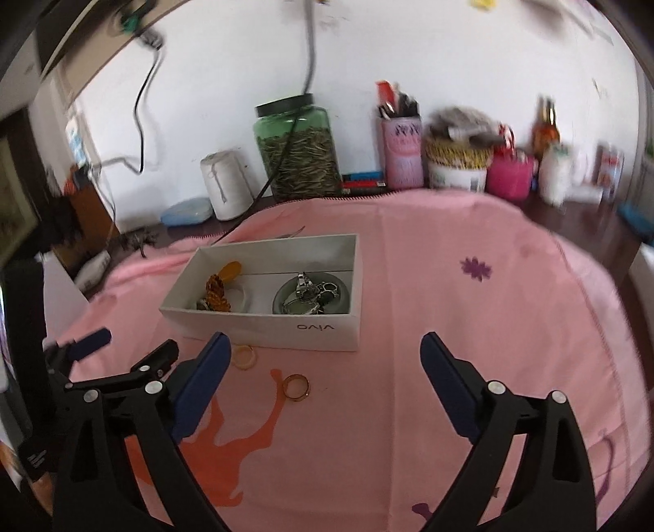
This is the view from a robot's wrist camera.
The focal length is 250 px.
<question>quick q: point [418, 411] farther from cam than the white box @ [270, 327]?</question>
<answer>No.</answer>
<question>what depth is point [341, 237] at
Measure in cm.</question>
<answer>23.1 cm.</answer>
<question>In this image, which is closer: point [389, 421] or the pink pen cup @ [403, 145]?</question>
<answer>Point [389, 421].</answer>
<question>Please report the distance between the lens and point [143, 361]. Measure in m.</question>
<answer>0.129 m.</answer>
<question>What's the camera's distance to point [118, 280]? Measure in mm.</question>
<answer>326 mm.</answer>
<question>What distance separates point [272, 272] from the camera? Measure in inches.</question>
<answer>10.8 in.</answer>
